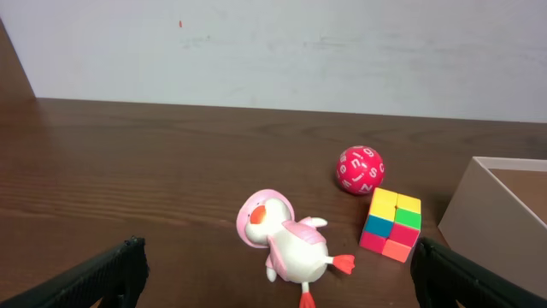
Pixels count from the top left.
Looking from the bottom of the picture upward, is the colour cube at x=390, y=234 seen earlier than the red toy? yes
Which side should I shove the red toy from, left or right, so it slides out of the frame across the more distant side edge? right
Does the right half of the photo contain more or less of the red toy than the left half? more
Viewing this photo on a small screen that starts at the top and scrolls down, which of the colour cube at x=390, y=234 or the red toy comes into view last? the colour cube
